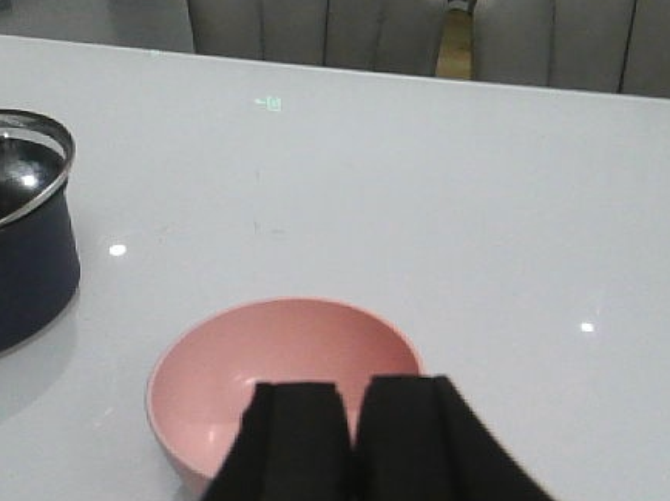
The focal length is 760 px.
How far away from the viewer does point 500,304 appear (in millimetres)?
515

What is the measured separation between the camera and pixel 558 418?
42.4cm

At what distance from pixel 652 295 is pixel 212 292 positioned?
30.1 cm

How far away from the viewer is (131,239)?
59.0cm

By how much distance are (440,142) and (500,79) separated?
1.709ft

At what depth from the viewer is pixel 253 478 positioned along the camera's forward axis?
90 mm

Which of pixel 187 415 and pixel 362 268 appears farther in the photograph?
pixel 362 268

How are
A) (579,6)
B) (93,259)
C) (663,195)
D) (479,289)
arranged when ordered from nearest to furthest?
(479,289) < (93,259) < (663,195) < (579,6)

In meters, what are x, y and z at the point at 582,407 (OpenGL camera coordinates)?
(0.139, -0.088, -0.431)

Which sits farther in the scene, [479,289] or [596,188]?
[596,188]

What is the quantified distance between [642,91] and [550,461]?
970mm

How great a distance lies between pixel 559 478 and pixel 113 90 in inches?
26.96

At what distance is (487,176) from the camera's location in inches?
26.68

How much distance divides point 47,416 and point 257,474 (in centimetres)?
37.6

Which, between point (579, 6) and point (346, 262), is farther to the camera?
point (579, 6)

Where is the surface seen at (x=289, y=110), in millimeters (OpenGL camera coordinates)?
(-49, 153, -821)

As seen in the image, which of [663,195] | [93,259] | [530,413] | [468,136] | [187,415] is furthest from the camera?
[468,136]

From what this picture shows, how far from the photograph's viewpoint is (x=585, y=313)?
1.654ft

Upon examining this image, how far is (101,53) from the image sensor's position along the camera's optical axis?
0.999 metres

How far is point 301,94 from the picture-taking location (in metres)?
0.862

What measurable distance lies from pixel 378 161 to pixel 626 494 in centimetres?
40.0

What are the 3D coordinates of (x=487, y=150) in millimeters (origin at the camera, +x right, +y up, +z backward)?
(146, 96, -726)

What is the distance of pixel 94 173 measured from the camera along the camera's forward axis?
693 millimetres
